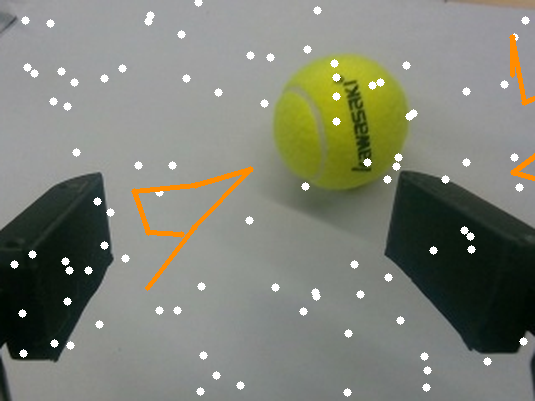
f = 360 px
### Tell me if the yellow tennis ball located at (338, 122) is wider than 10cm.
no

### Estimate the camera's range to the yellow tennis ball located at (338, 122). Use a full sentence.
The estimated depth of the yellow tennis ball located at (338, 122) from the camera is 15.8cm.

